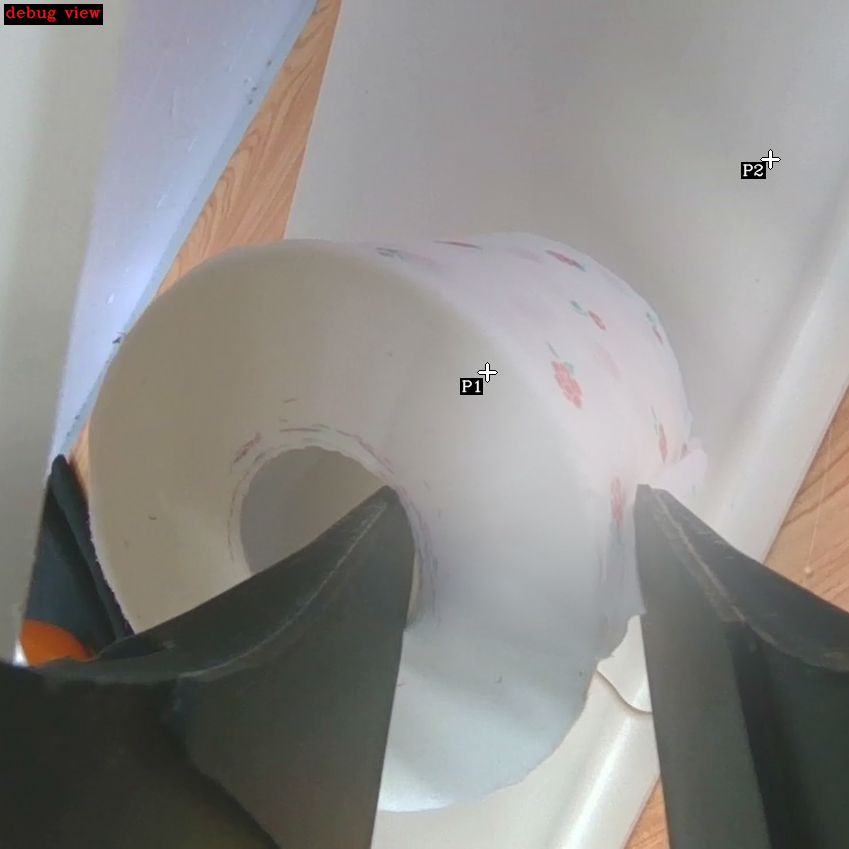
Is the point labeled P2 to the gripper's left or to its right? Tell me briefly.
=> For the point labeled P2, it's right.
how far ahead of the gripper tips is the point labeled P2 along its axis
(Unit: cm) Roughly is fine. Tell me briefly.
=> Around 11cm forward.
